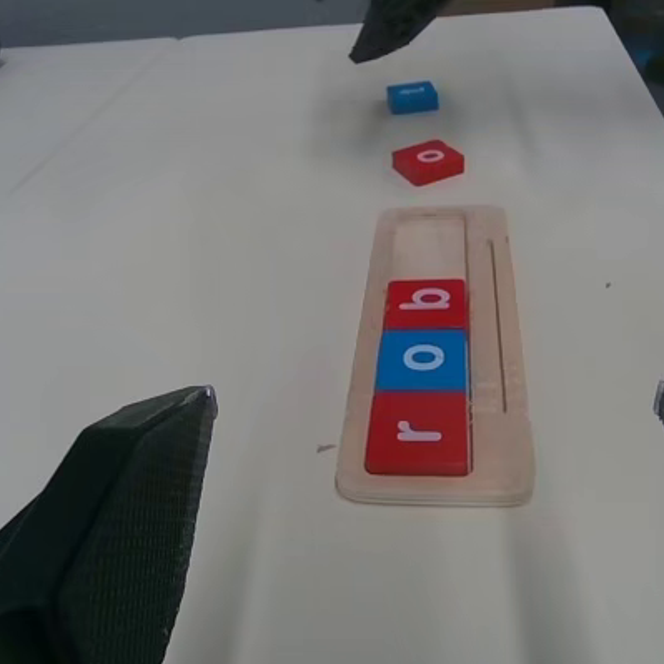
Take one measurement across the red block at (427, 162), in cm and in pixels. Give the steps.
Real size ≈ 3.3 cm
Edge pixels: (400, 171), (459, 153)
Apparent size = √((459 - 400)² + (171 - 153)²) = 62 px
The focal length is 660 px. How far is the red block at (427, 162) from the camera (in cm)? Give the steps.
Distance from the camera = focal length · real size / apparent size = 660 · 3.3 / 62 = 35.1 cm
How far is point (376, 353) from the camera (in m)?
0.240
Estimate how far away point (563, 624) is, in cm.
16.3
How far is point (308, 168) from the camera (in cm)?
36.5
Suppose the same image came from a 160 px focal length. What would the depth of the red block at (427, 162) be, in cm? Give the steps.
Distance from the camera = focal length · real size / apparent size = 160 · 3.3 / 62 = 8.5 cm
